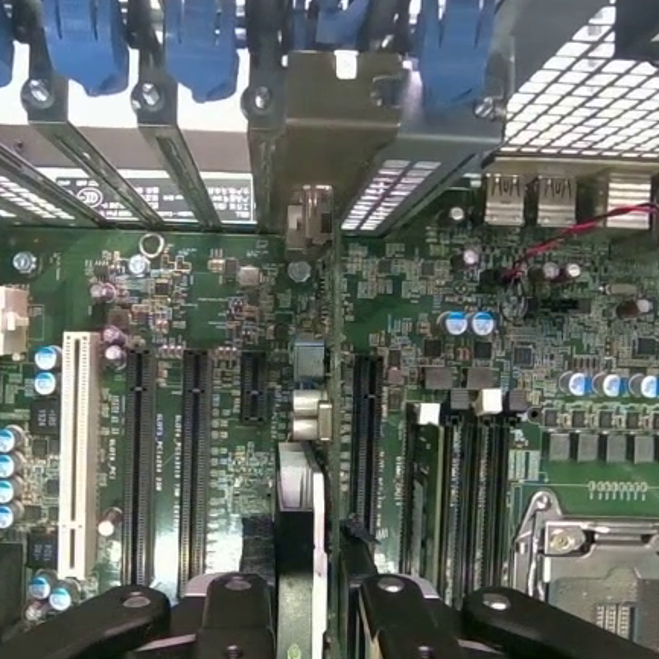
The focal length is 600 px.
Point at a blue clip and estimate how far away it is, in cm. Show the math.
Position in the image: (201, 29)
Edge pixels: (165, 40), (235, 40)
Span in the image = 235 - 165 = 70 px
Real span ≈ 1.1 cm
Distance = focal length · real span / span in the image = 600 · 1.1 / 70 = 9.4 cm
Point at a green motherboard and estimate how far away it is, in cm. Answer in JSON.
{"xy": [548, 329], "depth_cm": 21.8}
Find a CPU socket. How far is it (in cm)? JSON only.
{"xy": [620, 563], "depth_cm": 21.7}
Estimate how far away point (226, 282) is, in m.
0.218
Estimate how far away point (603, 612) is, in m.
0.219
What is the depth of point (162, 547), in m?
0.218
